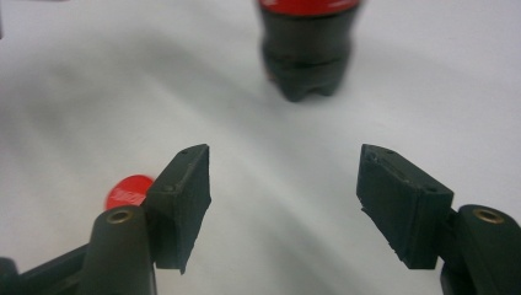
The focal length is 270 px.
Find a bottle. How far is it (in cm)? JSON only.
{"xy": [306, 43], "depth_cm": 14.3}
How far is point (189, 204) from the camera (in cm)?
7.4
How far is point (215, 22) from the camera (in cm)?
26.3
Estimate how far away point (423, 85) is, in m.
0.187
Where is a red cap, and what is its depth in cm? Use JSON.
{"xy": [127, 193], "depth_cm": 15.1}
